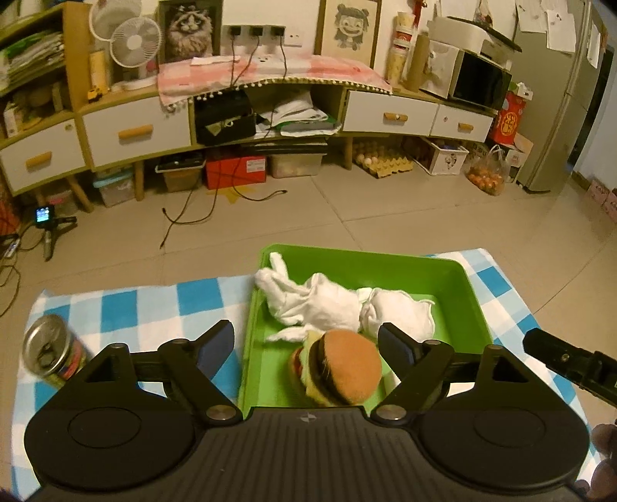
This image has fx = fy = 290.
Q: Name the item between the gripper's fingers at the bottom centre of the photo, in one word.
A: Hamburger
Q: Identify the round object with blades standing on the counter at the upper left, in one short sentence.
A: It is a small white electric fan.
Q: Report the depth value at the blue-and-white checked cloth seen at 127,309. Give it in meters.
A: about 0.302 meters
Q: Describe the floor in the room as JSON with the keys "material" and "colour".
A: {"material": "tile", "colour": "beige"}
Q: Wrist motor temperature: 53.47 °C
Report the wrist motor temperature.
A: 53.47 °C
